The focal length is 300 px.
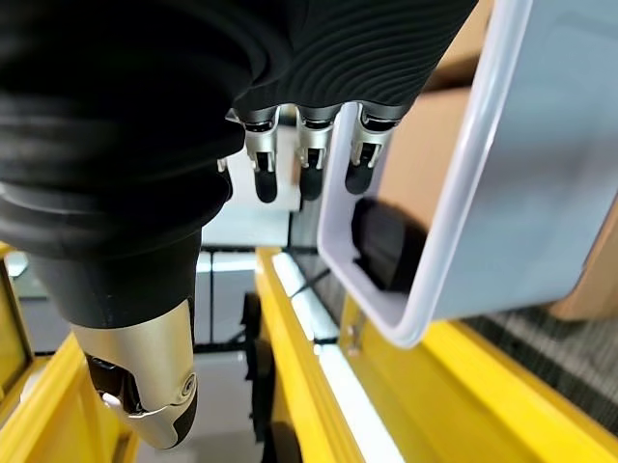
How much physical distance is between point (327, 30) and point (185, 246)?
57mm

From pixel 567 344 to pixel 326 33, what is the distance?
0.744 meters

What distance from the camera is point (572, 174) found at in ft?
1.131

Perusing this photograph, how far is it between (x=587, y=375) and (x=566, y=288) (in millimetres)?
243

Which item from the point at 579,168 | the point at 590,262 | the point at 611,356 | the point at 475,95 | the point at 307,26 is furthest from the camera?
the point at 611,356

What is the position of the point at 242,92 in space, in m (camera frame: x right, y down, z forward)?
(-0.011, -0.032, 0.063)

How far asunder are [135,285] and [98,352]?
0.022 metres

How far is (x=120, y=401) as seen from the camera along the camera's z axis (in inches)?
3.03

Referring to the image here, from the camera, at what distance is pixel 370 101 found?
98 millimetres

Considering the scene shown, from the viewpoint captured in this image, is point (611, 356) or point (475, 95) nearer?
point (475, 95)

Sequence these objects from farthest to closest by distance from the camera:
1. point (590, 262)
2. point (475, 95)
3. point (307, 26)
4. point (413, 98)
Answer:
1. point (590, 262)
2. point (475, 95)
3. point (413, 98)
4. point (307, 26)

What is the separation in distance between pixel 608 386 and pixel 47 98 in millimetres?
774

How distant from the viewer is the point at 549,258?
390 mm

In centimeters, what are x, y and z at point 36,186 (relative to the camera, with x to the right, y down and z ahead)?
(-4.2, -1.0, 4.9)

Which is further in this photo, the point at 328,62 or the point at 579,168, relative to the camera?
the point at 579,168

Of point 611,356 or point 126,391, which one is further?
point 611,356

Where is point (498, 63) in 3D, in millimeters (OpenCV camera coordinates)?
(174, -157, 261)

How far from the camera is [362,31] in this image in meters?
0.069

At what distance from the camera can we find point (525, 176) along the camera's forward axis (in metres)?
0.324

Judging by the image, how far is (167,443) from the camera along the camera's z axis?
8.9cm

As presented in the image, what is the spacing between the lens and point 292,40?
0.063 m

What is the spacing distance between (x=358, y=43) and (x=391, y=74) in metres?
0.017

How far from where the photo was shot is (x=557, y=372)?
58.2cm
